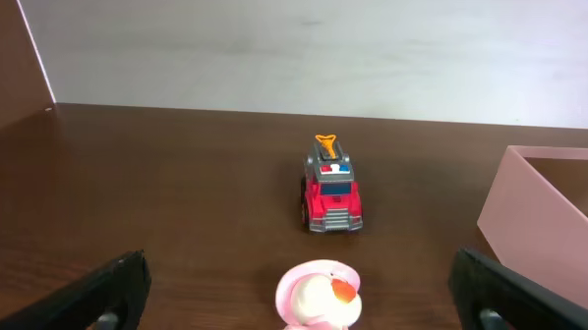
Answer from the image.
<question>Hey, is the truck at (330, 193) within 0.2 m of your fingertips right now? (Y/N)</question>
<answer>N</answer>
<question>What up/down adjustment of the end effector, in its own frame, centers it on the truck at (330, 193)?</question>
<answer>down 0.112 m</answer>
